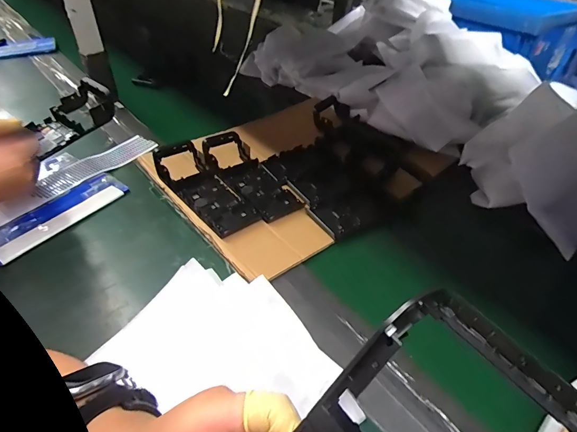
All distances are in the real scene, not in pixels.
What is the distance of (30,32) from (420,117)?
155.5 centimetres

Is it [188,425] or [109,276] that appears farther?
[109,276]

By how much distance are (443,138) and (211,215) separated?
0.46 meters

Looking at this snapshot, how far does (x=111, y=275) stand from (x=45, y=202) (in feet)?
0.72

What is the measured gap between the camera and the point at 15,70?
110.6cm

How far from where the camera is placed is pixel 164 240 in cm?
54.9

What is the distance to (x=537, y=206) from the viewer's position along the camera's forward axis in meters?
0.58

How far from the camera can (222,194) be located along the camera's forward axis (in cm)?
61.9

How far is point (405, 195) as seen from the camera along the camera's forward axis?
2.146 ft

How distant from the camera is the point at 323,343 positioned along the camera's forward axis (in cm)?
42.7

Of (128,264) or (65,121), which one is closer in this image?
(128,264)

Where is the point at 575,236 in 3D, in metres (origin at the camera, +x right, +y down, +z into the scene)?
(0.446, 0.031, 0.566)

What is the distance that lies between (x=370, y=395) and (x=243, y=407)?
25.4 cm

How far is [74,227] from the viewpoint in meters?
0.56

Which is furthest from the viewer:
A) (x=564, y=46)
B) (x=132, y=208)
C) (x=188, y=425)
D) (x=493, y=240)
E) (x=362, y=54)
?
(x=564, y=46)

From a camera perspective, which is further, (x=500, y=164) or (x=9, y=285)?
(x=500, y=164)

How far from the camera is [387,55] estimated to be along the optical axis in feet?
3.39

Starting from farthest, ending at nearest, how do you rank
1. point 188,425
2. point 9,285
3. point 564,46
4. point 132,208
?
point 564,46, point 132,208, point 9,285, point 188,425

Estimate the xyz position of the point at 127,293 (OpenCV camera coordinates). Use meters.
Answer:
(-0.211, 0.102, 0.477)

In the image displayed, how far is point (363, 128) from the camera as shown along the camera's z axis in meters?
0.78

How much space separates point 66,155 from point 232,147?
1.057 feet

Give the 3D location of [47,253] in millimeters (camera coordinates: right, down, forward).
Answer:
(-346, 53, 521)
